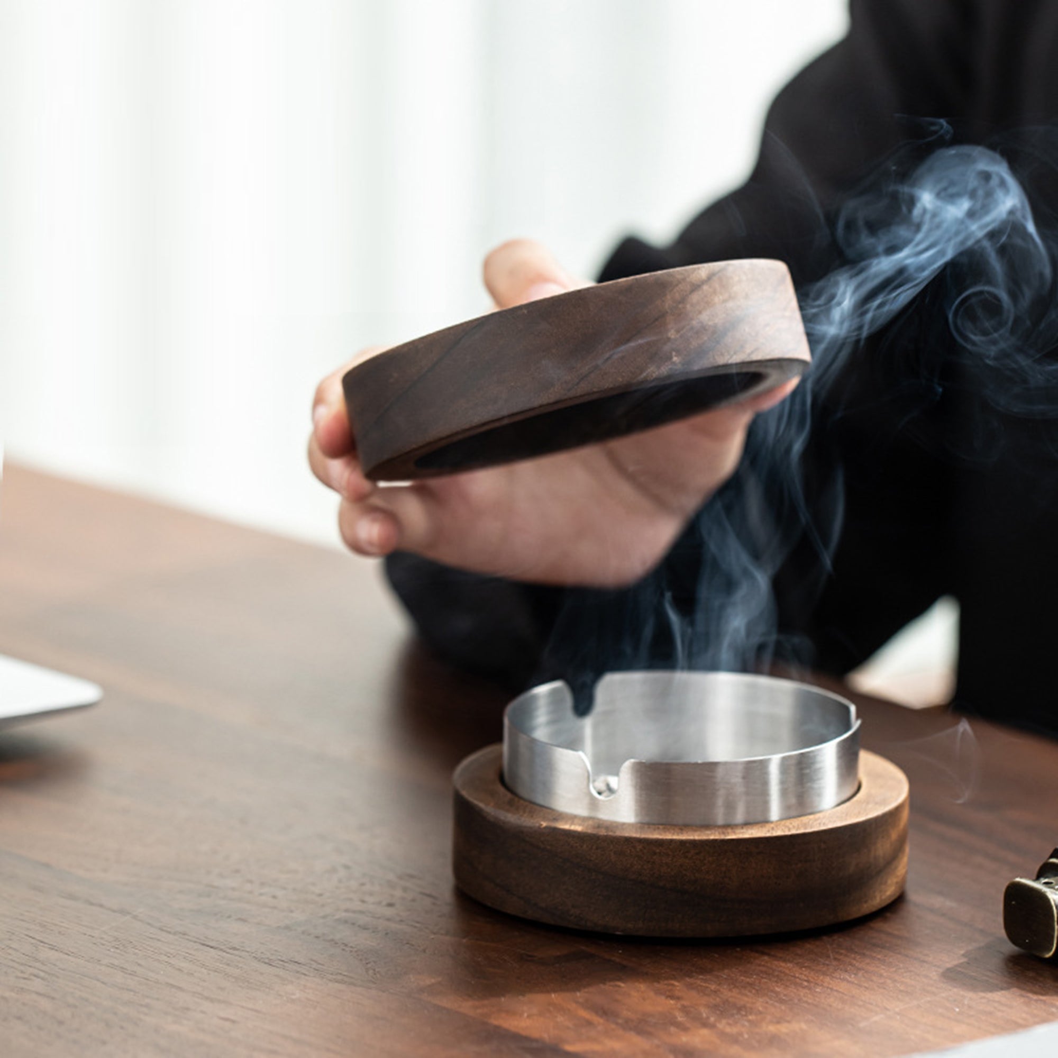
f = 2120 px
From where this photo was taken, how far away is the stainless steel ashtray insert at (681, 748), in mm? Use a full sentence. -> Seen from the camera, the stainless steel ashtray insert at (681, 748) lies at a depth of 611mm.
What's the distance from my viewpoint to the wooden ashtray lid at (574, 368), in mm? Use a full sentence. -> Along the camera's viewing axis, the wooden ashtray lid at (574, 368) is 534mm out.
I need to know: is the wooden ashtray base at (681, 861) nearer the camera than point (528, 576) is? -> Yes.
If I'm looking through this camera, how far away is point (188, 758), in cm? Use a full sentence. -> The z-distance from the camera to point (188, 758) is 65.6cm.
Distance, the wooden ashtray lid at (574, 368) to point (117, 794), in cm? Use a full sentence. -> In the real scene, the wooden ashtray lid at (574, 368) and point (117, 794) are separated by 20.0cm, point to point.
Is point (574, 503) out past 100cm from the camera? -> No.
